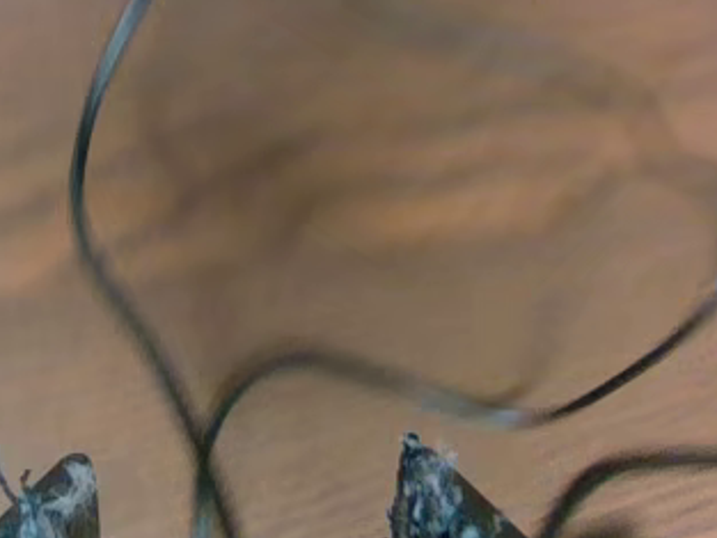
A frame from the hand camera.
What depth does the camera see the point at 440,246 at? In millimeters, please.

276 millimeters

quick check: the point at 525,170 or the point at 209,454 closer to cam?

the point at 209,454

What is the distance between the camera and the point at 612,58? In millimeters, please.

325 millimeters

